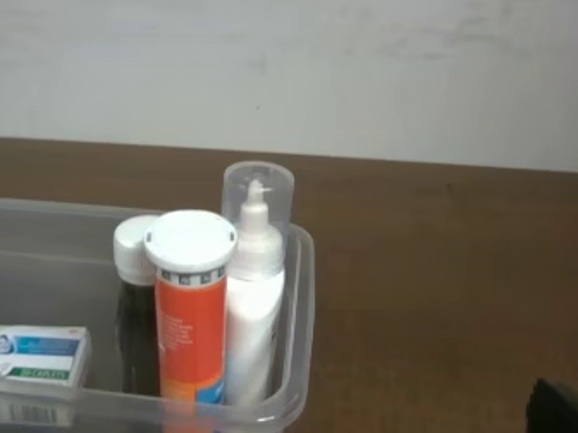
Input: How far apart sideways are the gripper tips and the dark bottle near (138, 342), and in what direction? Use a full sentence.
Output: I need to move sideways to line up with the dark bottle near (138, 342), and the move is 3.6 cm left.
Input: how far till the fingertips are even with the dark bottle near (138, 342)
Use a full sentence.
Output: Ignoring sideways offset, the dark bottle near (138, 342) is ahead of the fingertips along the approach axis by 13.8 cm.
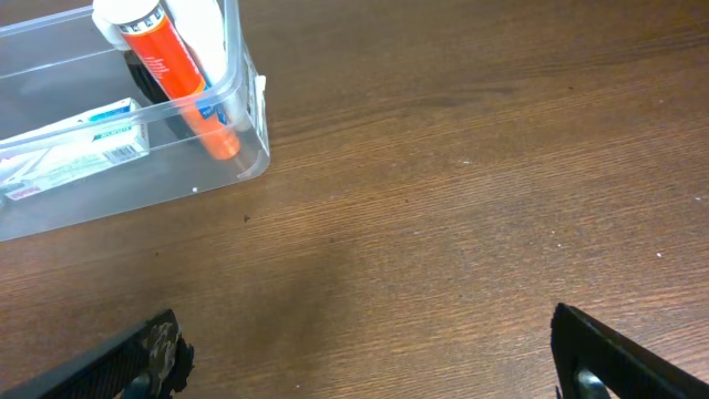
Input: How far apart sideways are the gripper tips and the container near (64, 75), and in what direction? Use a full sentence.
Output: I need to move sideways to line up with the container, and the move is 25.1 cm left.
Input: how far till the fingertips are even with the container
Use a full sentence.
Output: Ignoring sideways offset, the container is ahead of the fingertips along the approach axis by 25.2 cm.
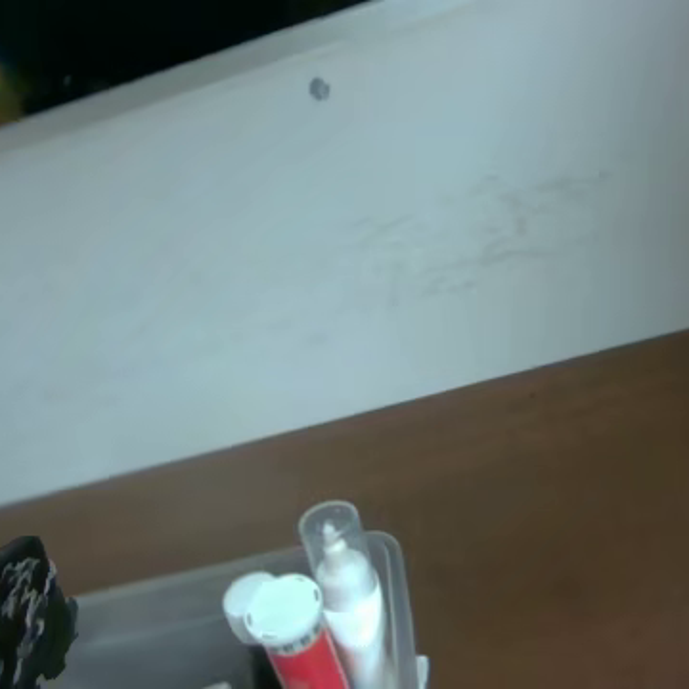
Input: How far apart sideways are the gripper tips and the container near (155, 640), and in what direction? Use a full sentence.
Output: I need to move sideways to line up with the container near (155, 640), and the move is 12.1 cm left.
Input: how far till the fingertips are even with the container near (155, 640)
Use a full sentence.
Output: Ignoring sideways offset, the container near (155, 640) is ahead of the fingertips along the approach axis by 19.9 cm.
